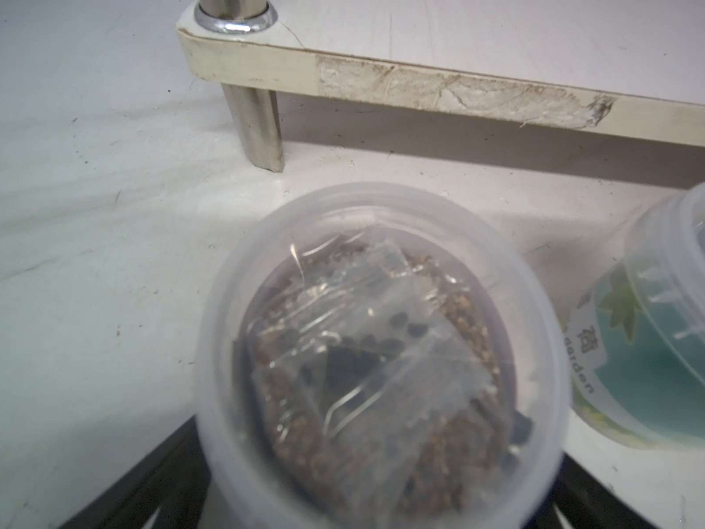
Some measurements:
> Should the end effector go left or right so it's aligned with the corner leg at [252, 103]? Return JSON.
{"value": "left"}
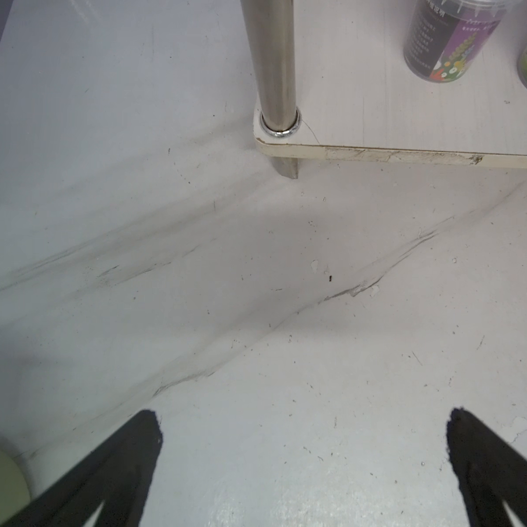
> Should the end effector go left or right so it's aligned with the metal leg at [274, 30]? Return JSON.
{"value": "left"}
